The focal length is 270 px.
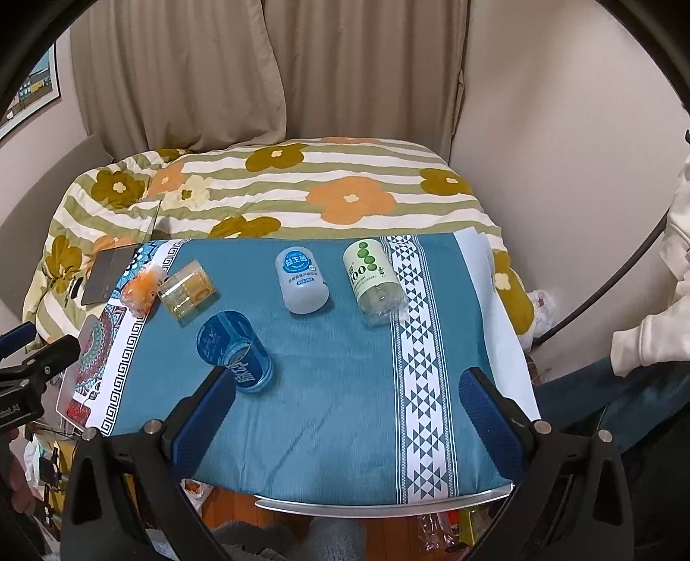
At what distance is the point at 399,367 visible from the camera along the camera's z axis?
31.5cm

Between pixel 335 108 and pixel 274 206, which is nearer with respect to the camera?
pixel 274 206

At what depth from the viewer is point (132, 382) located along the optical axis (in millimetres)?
277

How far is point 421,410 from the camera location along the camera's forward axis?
0.919 feet

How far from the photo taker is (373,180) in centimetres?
90.3

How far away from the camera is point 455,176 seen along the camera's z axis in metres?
0.940

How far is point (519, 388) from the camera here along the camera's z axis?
0.780ft

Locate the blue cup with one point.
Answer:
(235, 352)

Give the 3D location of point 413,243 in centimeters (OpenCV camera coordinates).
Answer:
(12.2, -9.0, 46.3)

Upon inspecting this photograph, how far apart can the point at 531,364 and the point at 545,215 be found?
1.625 ft

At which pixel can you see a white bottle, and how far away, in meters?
(301, 281), 0.319 meters

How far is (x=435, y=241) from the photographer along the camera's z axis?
0.457 m

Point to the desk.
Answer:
(328,423)

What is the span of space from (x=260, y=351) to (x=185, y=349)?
0.142 meters

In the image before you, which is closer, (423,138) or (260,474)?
(260,474)

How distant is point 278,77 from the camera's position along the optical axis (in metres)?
0.856

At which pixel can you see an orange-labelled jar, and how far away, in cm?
(186, 291), 32.2 cm

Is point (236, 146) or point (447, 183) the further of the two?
point (236, 146)

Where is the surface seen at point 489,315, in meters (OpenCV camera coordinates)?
(0.187, 0.029, 0.309)

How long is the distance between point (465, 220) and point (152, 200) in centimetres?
123.4

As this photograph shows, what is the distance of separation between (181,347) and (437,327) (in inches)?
14.28
